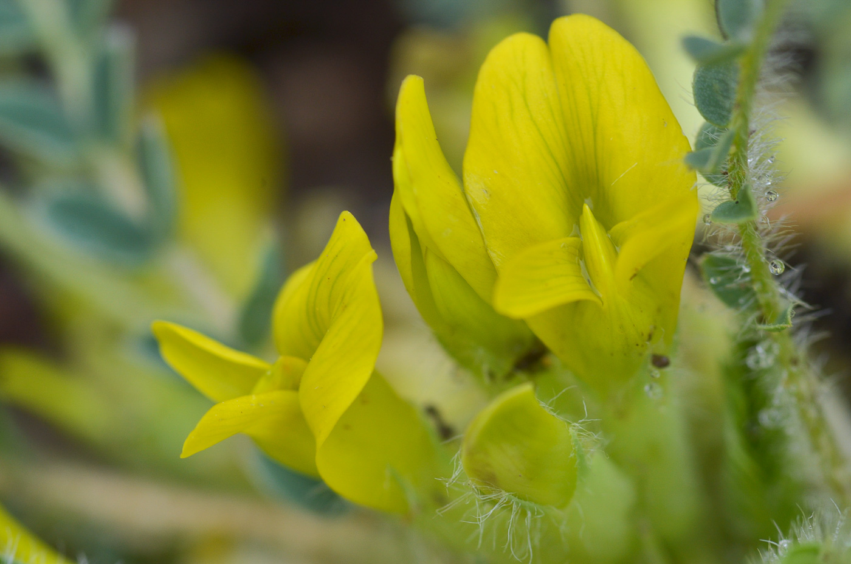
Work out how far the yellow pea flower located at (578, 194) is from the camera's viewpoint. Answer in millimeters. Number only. 61
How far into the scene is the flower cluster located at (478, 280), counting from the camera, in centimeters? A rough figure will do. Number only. 6
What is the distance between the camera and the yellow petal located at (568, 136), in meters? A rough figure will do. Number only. 0.06
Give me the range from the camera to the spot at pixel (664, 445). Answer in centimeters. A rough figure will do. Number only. 7
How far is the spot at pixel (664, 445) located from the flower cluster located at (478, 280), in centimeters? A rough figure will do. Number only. 2
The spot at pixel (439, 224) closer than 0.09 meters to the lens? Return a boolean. True
